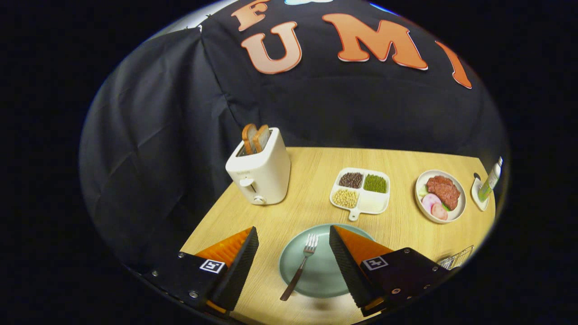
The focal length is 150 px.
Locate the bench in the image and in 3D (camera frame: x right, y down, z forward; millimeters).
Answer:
(311,198), at (57, 103, 423)

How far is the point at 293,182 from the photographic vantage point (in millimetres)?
500

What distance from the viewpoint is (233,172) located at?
1.079 ft

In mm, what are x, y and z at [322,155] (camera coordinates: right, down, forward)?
(122, -58, 599)

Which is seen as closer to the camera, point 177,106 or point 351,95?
point 351,95

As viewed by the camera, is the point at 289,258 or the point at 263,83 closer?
the point at 289,258

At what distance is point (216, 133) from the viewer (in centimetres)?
75.7

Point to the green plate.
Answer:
(324, 280)

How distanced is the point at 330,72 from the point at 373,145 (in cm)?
40.2

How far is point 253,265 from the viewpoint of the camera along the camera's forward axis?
10.74 inches

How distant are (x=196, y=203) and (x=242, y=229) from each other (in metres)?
0.590

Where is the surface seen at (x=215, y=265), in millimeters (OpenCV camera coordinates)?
(-47, 68, 62)

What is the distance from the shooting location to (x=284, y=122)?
733mm

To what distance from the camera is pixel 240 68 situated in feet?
1.811

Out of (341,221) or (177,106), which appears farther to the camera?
(177,106)

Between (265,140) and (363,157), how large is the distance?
37.4cm

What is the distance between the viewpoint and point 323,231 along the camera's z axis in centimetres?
30.8

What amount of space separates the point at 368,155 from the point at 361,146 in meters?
0.106

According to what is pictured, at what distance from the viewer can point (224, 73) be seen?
1.908ft

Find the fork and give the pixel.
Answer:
(300, 266)
